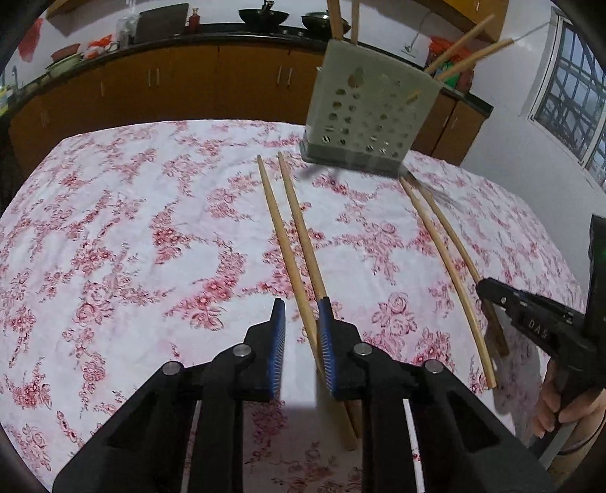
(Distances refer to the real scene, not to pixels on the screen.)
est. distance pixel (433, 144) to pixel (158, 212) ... 185.3 centimetres
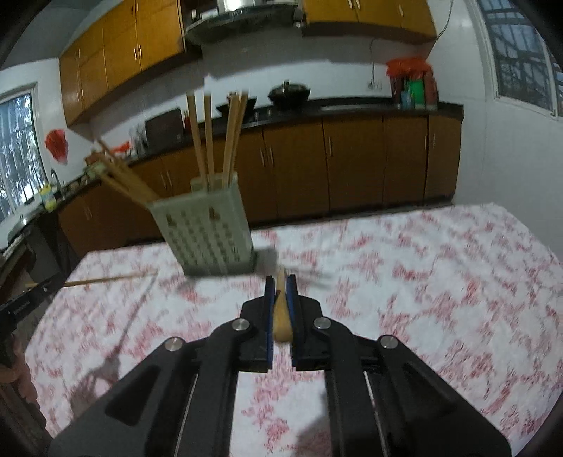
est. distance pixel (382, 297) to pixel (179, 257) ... 31.2 centimetres
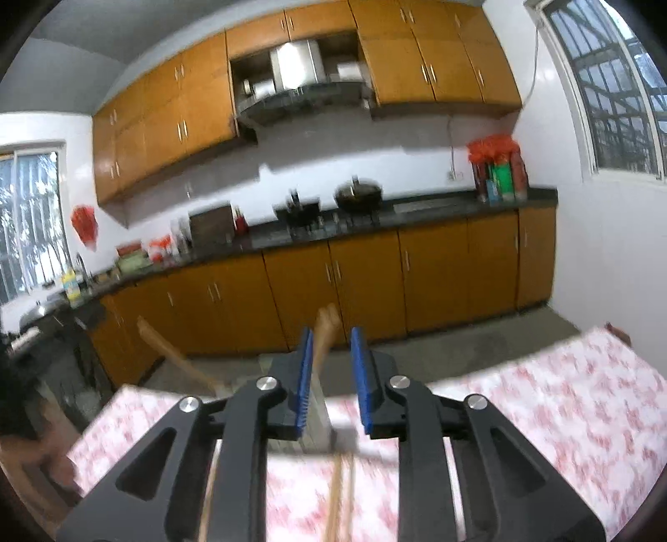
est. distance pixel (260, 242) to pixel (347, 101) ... 114.7 centimetres
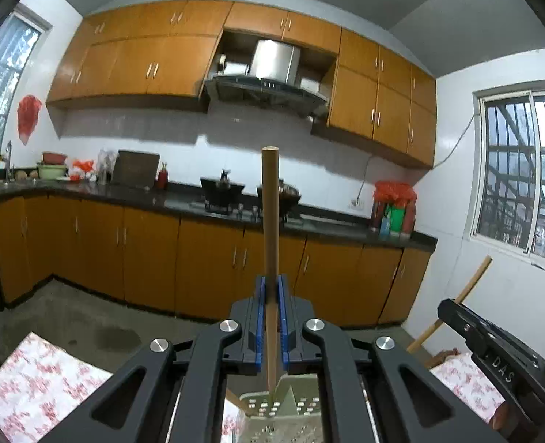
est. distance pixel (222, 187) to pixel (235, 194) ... 13.1 centimetres
